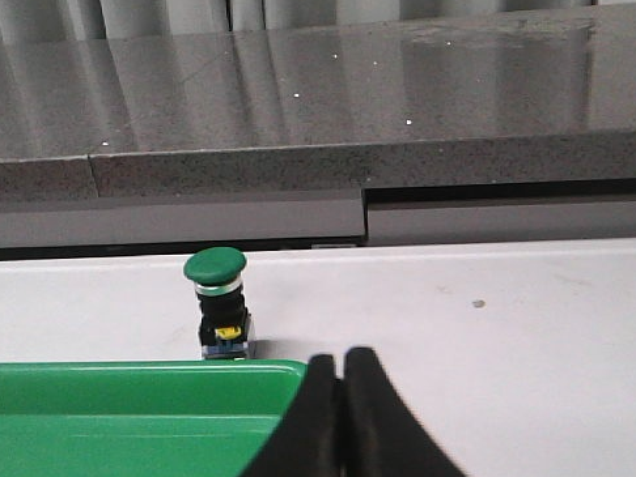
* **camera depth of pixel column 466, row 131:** 20.3 in
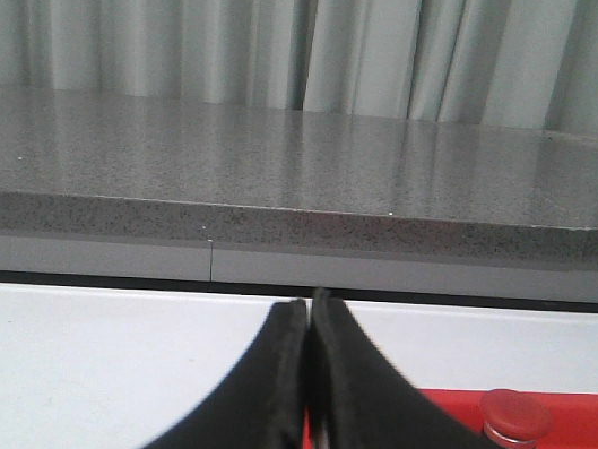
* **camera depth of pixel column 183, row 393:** 16.9 in
